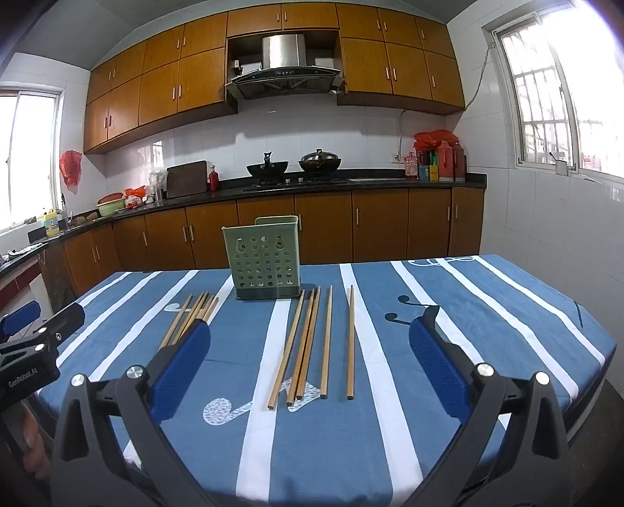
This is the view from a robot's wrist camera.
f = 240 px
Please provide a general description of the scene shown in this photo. The photo shows a kitchen with brown wooden cabinets, a dark countertop, white tiled walls and bright windows. In the foreground, a table covered with a blue and white striped cloth holds several thin wooden sticks and a green perforated container. Black gripper arms with blue pads extend into the view from the lower left and lower right.
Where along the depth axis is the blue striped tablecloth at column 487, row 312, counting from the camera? around 33 cm
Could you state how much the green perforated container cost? The photo does not show its price.
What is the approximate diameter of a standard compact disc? A standard compact disc is approximately 12 centimetres in diameter.
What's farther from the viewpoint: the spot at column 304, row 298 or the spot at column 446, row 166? the spot at column 446, row 166
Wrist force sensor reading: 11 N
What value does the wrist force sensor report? It reports 11 N.
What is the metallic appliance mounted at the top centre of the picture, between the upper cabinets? It is a range hood.
